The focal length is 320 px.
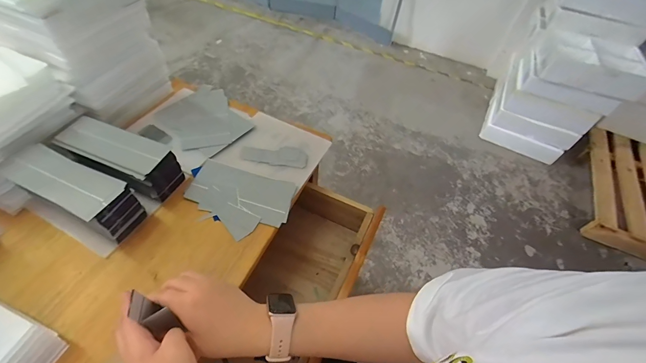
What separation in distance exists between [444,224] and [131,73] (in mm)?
1289

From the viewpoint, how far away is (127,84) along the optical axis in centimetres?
55.2

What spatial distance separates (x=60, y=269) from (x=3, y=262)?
0.074m

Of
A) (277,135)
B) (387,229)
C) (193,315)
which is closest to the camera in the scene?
(193,315)

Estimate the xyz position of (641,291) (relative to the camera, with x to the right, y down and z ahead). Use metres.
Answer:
(0.193, 0.066, 0.193)

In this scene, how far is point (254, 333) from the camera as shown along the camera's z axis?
13.42 inches

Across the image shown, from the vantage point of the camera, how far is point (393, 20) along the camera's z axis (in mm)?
2135

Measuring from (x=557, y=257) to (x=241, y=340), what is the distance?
1.481 metres

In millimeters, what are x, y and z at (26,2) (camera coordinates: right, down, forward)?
(-347, -209, 375)

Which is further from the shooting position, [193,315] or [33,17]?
[33,17]

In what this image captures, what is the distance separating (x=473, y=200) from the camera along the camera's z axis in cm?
150.9

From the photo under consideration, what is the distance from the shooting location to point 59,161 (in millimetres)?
421

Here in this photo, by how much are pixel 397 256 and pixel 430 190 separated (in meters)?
0.396

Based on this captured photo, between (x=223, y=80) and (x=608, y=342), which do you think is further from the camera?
(x=223, y=80)

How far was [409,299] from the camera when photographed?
0.380m

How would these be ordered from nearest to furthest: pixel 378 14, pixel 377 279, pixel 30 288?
pixel 30 288 → pixel 377 279 → pixel 378 14

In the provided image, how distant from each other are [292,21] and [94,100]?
2283mm

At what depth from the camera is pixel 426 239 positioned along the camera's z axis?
1364mm

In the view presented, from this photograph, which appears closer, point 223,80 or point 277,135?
point 277,135

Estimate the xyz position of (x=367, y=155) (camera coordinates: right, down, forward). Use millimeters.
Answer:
(230, -132, 1644)

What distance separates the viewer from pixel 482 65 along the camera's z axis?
1.963 metres

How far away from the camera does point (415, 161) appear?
5.355 feet

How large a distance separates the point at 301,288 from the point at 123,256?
294mm
